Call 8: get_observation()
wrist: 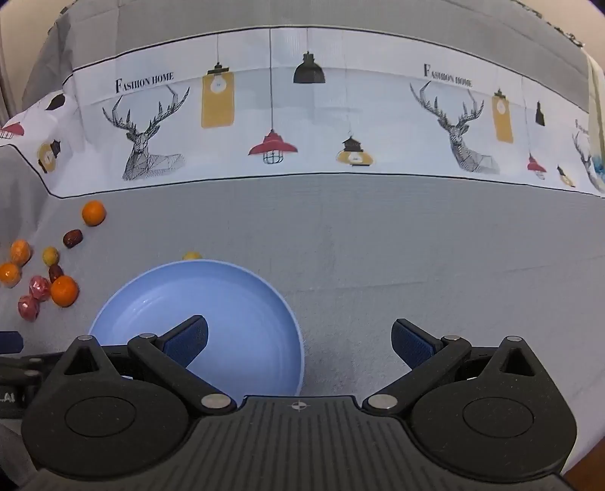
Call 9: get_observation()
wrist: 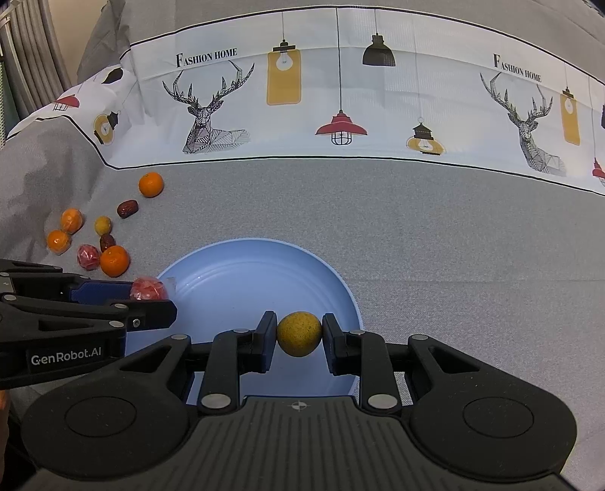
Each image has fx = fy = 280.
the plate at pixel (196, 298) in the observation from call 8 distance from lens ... 0.260m
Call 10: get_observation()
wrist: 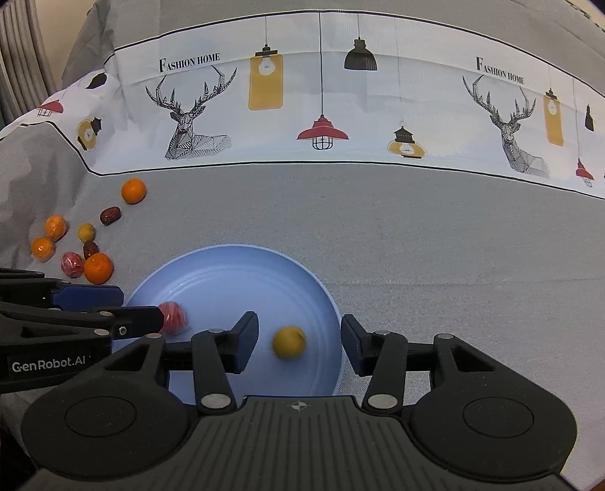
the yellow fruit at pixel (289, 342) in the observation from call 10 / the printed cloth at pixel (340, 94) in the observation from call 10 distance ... 0.409m
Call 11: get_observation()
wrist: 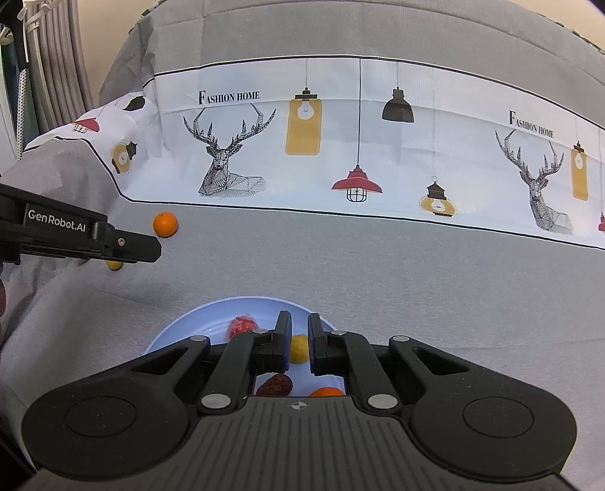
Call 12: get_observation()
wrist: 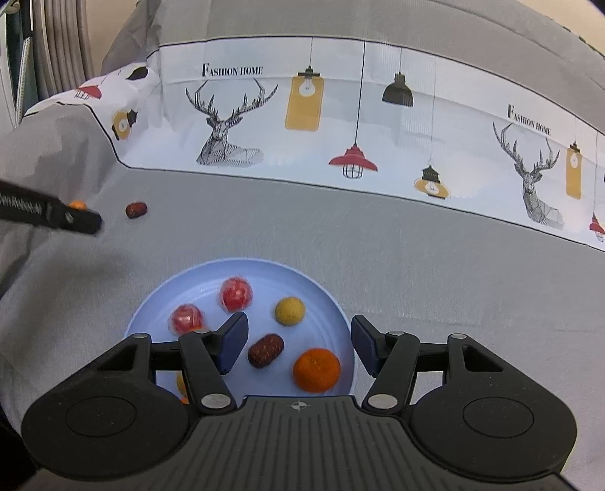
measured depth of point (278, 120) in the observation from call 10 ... 0.439m
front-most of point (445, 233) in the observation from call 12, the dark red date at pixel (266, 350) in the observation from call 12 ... the dark red date at pixel (266, 350) in the observation from call 12
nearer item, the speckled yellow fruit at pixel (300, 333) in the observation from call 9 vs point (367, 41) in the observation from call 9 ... the speckled yellow fruit at pixel (300, 333) in the observation from call 9
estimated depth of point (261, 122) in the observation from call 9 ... 0.445m
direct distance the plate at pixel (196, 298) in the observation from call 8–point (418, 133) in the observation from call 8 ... 0.472m
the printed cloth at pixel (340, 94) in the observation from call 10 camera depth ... 0.424m
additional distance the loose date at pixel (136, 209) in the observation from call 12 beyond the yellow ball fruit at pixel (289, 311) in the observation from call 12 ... 0.103m
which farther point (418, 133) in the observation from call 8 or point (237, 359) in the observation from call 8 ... point (418, 133) in the observation from call 8
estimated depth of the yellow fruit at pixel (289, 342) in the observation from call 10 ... 0.201m
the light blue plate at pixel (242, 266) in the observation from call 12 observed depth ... 0.277m
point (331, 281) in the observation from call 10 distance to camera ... 0.266m
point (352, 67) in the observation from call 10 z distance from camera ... 0.405m
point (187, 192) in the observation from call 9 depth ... 0.370m
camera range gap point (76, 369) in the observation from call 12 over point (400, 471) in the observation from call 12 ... 0.159m
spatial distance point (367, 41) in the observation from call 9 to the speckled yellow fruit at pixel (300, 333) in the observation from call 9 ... 0.488m
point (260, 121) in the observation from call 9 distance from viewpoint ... 0.445m
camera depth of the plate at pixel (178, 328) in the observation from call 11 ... 0.250m
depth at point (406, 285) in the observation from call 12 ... 0.292m
